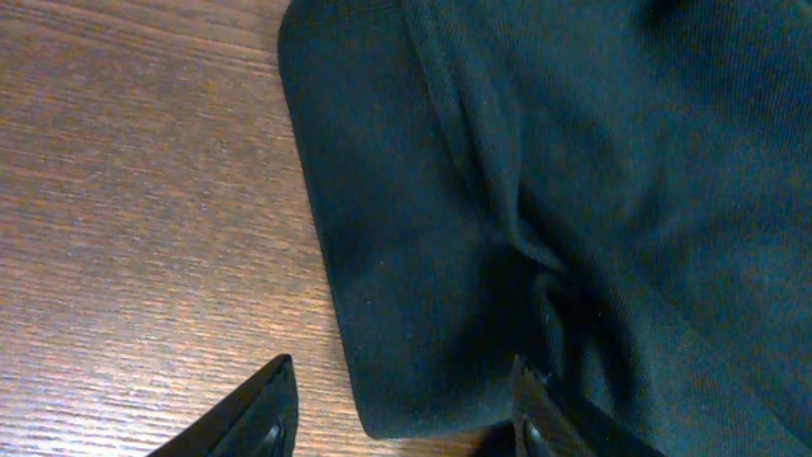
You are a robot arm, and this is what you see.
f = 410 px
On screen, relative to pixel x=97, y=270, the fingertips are lower.
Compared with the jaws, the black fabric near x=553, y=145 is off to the right.
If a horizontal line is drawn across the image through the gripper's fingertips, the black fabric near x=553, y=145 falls above it.
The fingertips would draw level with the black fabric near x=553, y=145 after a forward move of 3.0 inches.
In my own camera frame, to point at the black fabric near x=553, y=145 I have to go up.
